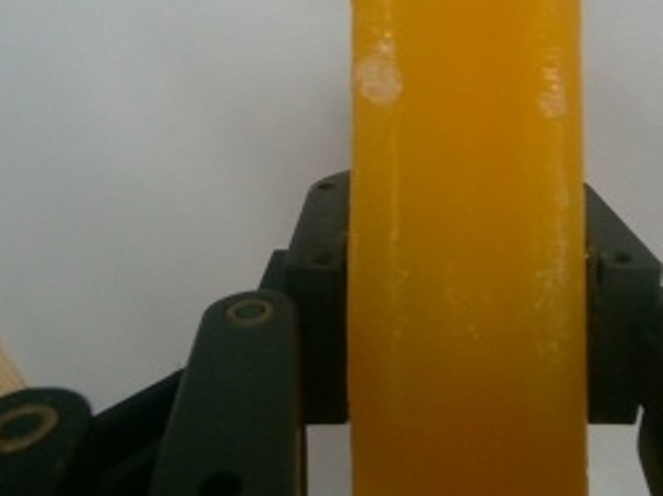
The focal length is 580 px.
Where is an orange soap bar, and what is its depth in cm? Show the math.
Location: (465, 279)
Edges: (354, 185), (582, 185)
Size in pixels = 582 - 354 = 228 px
True size ≈ 2.8 cm
Distance from the camera = focal length · true size / size in pixels = 580 · 2.8 / 228 = 7.1 cm
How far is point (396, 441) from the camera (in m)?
0.069
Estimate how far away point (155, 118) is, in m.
0.178
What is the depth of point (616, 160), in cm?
17.9
